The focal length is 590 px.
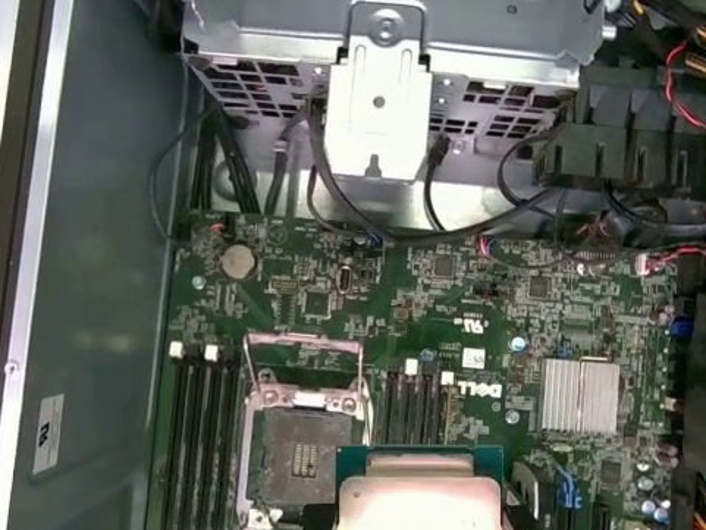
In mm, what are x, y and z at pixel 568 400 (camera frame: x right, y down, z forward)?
(127, 79, 332)

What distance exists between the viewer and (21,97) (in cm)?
21.3

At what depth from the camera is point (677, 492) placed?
1.046 ft

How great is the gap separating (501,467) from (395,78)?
0.191 meters

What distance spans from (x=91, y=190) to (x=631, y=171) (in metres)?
0.246

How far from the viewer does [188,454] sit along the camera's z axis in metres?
0.344

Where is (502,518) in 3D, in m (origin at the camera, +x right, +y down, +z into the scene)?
(0.039, 0.066, 0.146)

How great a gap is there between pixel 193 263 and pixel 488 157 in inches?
7.68

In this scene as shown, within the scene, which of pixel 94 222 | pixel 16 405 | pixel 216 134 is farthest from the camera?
pixel 216 134

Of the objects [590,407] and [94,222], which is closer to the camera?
[94,222]

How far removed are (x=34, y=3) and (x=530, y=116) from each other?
0.238 metres

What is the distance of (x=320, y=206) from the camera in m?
0.371

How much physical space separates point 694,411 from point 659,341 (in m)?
0.052

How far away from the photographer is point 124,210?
289 mm

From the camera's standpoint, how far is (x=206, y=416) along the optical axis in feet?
1.133

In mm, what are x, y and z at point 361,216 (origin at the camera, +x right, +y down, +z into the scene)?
(5, -25, 309)

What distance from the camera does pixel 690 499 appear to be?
30.8 cm

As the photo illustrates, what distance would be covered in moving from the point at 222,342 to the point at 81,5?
0.635ft

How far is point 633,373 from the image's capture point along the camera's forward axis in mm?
338

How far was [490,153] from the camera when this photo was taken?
14.66 inches

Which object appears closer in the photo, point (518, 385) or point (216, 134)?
point (518, 385)

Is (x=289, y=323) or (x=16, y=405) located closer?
(x=16, y=405)

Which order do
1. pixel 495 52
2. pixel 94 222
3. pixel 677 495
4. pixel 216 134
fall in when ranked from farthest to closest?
pixel 216 134, pixel 677 495, pixel 495 52, pixel 94 222
